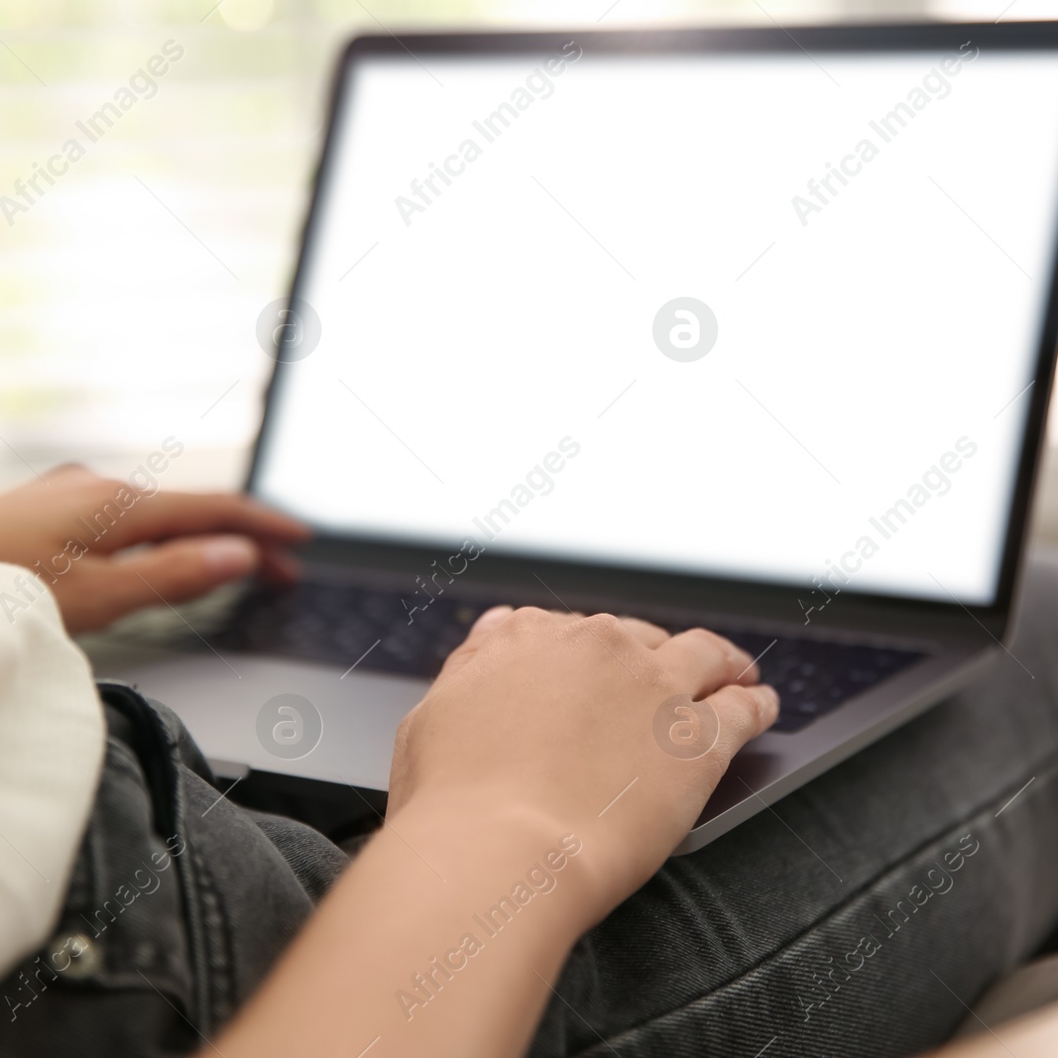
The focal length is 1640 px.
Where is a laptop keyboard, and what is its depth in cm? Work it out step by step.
Location: (445, 626)
Endpoints: (230, 619), (921, 657)
Size in the image = √((921 − 230)² + (657 − 619)²) = 692 px
True size ≈ 25.2 cm
Distance = focal length × true size ÷ size in the image = 1640 × 25.2 ÷ 692 = 59.7 cm
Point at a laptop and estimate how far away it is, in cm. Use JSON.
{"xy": [656, 372], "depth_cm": 62.2}
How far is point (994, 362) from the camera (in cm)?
57.6
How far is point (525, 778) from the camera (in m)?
0.422
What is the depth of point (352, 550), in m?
0.672
